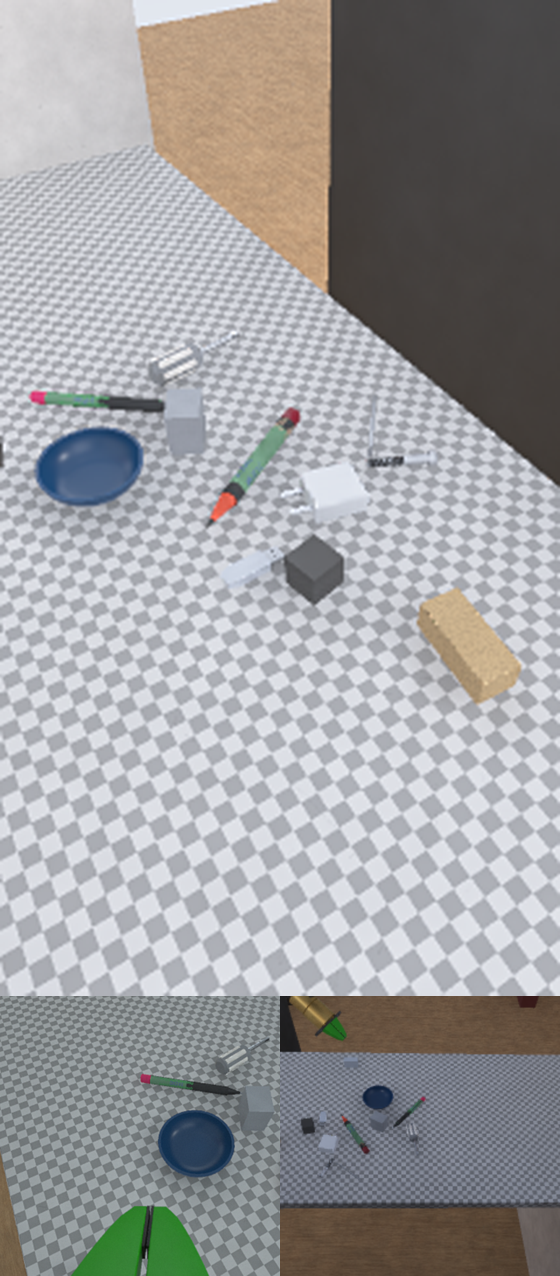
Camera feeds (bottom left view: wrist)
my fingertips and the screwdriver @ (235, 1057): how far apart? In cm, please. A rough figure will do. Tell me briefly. From the end effector fingertips to the screwdriver @ (235, 1057) it is 28 centimetres.
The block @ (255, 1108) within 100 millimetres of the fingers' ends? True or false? False.
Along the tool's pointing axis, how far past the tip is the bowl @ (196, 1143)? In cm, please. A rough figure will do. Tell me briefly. The approach-axis offset between the TCP and the bowl @ (196, 1143) is 18 centimetres.
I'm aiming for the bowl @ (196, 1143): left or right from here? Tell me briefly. In this image, the bowl @ (196, 1143) sits on the gripper's right.
